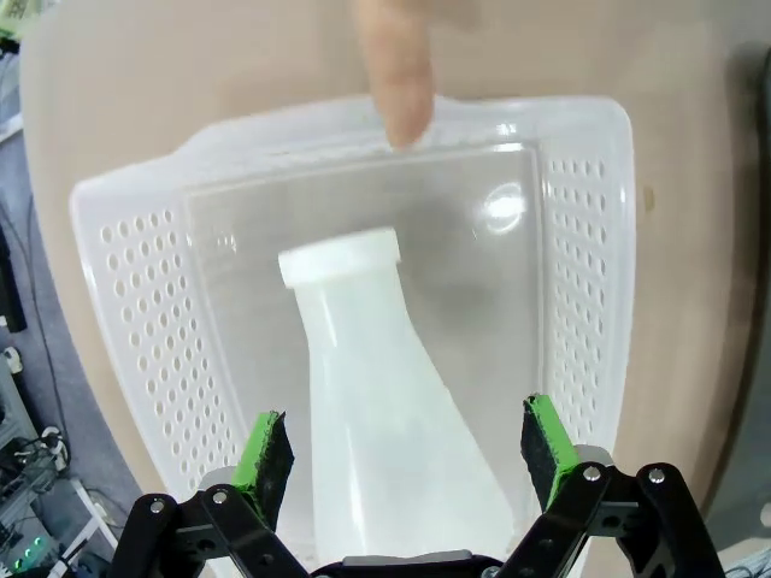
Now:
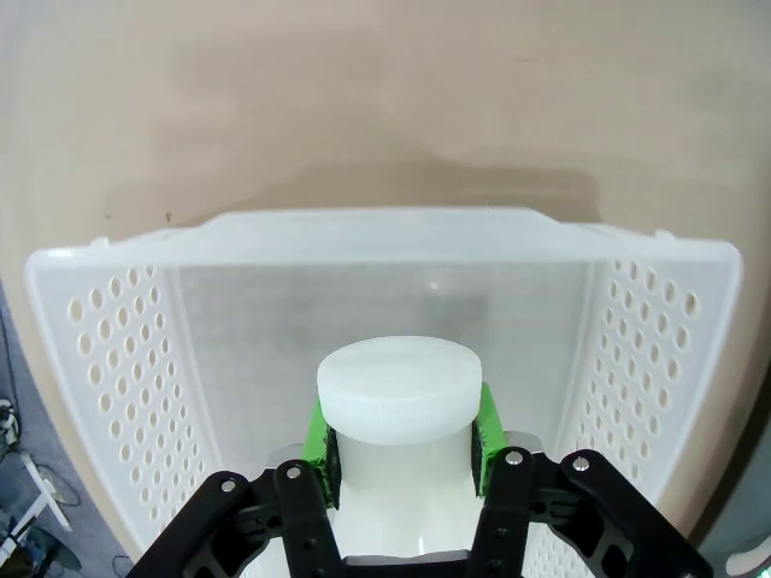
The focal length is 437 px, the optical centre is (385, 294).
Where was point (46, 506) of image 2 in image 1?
[97, 529]
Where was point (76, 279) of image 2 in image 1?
[107, 210]
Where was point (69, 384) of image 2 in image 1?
[98, 290]
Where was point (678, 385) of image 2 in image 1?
[611, 248]
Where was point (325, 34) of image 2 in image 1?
[289, 22]
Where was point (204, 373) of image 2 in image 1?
[217, 310]
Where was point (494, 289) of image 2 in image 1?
[451, 206]
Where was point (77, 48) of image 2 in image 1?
[103, 58]
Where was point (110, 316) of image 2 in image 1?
[134, 246]
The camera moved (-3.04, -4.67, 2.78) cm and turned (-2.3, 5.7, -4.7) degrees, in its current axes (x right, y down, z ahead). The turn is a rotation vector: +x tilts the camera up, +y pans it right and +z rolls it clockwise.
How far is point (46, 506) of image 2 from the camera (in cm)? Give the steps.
Same point in image 1: (97, 529)
Lens distortion: too large to triangulate
Estimated depth ≈ 151.9 cm
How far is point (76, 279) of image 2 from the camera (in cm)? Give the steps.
Same point in image 1: (107, 210)
Lens distortion: too large to triangulate
Estimated depth ≈ 11.4 cm
